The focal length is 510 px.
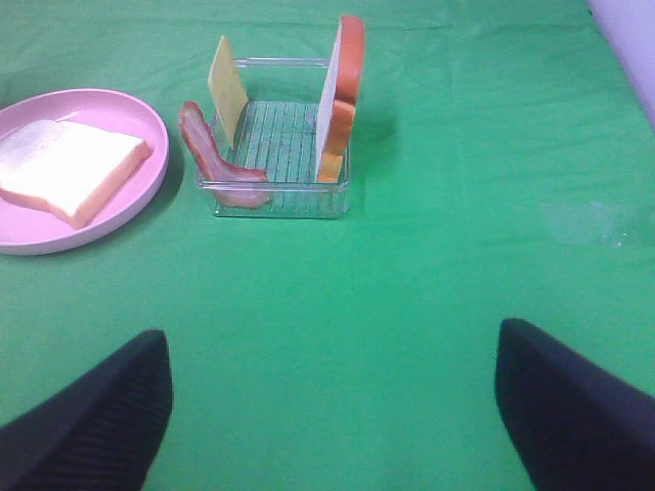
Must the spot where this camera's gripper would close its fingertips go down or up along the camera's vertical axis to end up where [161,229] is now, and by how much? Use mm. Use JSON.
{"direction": "up", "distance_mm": 29}

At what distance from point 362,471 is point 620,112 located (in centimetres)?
46.3

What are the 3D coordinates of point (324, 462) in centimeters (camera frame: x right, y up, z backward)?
(-0.2, -15.1, -33.0)

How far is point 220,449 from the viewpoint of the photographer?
1.105ft

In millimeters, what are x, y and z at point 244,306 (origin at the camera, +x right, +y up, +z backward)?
(-66, -62, -404)

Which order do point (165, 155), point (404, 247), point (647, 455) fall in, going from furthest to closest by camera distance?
point (165, 155) → point (404, 247) → point (647, 455)

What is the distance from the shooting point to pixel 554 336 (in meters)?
0.39

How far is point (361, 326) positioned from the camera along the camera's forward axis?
0.39 metres

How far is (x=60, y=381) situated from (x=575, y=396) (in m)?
0.37

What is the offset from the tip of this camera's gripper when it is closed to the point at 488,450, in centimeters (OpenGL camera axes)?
(10.4, -11.3, -21.3)

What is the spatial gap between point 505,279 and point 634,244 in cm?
12.2

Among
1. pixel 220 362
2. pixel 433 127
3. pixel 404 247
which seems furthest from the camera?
pixel 433 127

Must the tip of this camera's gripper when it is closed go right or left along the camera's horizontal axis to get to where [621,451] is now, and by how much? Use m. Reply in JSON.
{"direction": "right", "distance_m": 0.042}

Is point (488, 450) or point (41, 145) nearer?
point (488, 450)

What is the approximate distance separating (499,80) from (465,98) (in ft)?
0.19

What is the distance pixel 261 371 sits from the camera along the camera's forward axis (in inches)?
14.57

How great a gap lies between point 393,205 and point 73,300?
281mm

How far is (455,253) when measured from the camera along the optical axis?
17.16 inches

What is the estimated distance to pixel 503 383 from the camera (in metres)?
0.12

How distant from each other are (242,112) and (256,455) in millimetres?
358

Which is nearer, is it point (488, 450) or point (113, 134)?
point (488, 450)

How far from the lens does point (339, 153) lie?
45.0cm

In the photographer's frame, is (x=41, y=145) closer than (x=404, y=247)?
No

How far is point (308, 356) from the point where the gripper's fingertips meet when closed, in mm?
265

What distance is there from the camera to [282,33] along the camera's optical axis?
66.2 cm

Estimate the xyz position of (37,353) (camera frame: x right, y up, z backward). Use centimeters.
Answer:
(-21.4, -9.3, -38.1)

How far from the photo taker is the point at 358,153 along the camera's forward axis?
516 millimetres
